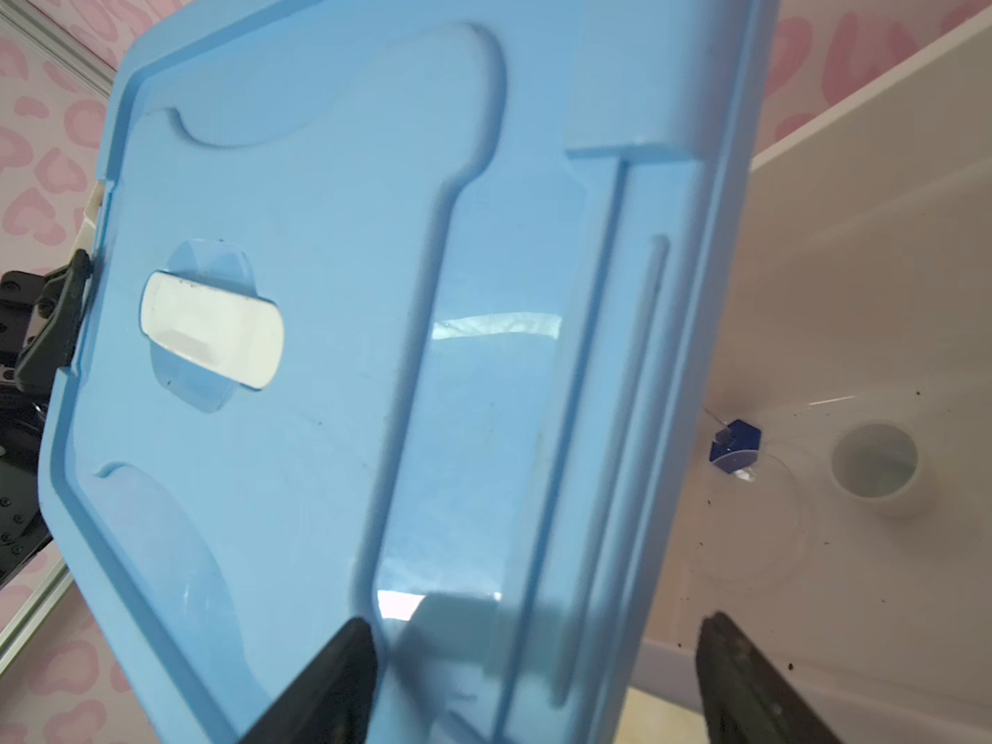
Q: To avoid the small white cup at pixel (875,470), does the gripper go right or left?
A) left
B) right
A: A) left
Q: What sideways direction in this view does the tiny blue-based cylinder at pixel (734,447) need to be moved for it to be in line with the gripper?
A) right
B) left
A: B) left
